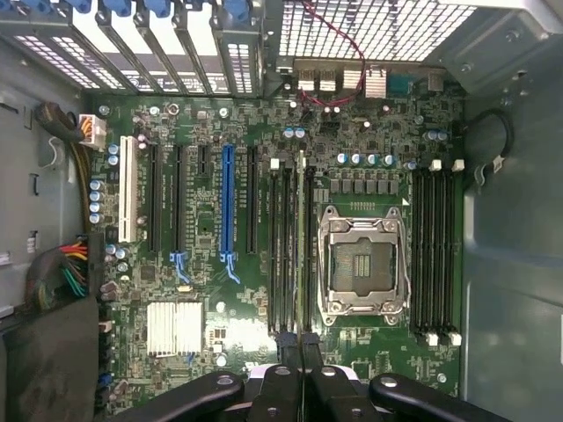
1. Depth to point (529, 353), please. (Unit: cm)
approx. 23.0 cm
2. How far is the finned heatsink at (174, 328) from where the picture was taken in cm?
approx. 28.6 cm
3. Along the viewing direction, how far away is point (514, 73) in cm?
approx. 22.0 cm
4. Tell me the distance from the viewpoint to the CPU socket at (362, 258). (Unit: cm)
approx. 29.9 cm
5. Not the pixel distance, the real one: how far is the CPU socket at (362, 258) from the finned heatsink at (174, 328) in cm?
approx. 16.9 cm
